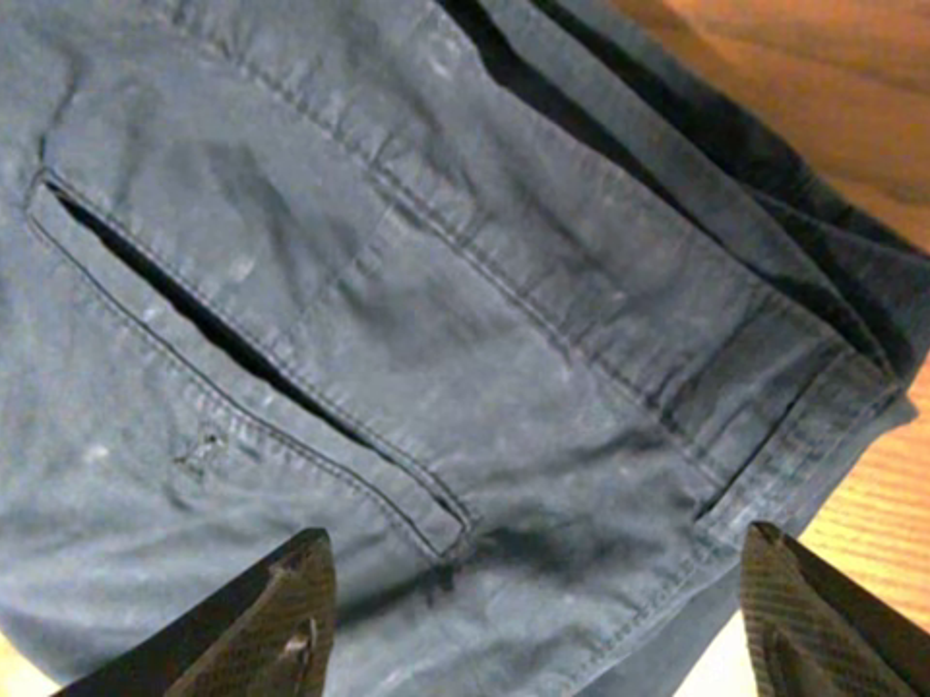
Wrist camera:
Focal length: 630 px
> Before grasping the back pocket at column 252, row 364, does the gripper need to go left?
Yep
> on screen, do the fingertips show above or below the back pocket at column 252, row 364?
Below
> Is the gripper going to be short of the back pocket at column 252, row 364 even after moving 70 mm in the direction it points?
Yep
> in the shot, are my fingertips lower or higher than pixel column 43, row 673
Higher
